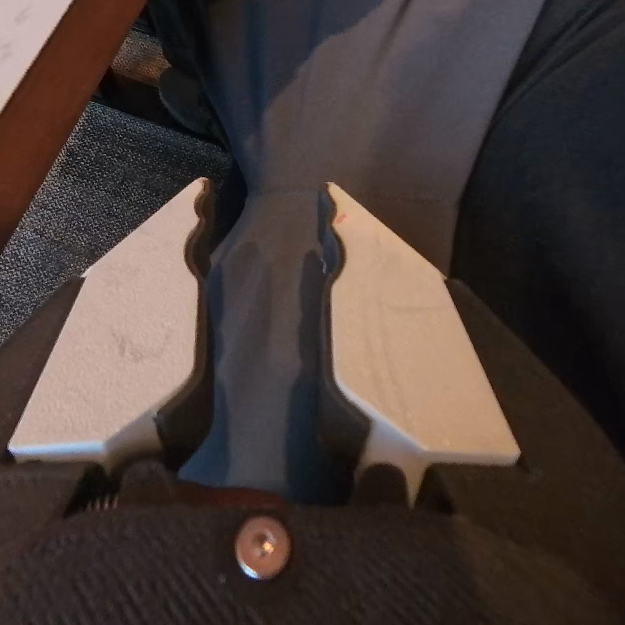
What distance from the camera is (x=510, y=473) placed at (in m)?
0.069

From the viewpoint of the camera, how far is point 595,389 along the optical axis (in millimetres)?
134

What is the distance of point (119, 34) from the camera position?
13.1 cm

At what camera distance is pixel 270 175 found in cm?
20.2

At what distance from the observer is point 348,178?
0.196m

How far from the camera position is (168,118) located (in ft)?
2.649

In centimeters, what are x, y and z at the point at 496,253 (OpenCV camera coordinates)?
(6.4, -2.4, 16.8)

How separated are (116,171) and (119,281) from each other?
0.811 meters

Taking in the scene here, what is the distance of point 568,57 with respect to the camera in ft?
0.621

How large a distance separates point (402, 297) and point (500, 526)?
1.60 inches

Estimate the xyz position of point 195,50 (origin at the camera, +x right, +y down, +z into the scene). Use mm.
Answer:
(-63, -141, 217)

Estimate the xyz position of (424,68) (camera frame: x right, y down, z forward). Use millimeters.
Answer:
(53, -118, 205)

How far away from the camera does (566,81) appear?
0.168 meters

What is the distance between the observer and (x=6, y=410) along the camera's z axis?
0.222 ft
